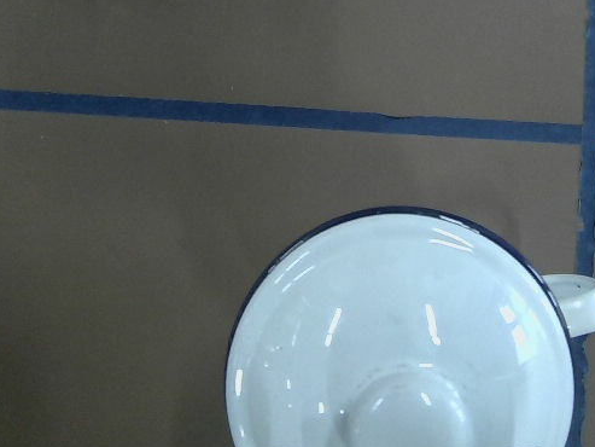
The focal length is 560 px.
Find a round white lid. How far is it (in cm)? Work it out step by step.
Position in the image: (401, 336)
Edge pixels: (233, 334), (566, 334)
Apparent size = 566 - 233 = 333 px
Physical size ≈ 11.1 cm
Depth = focal length × physical size / apparent size = 560 × 11.1 / 333 = 18.7 cm
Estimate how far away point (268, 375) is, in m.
0.188
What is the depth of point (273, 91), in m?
0.278
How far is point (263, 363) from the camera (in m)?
0.188
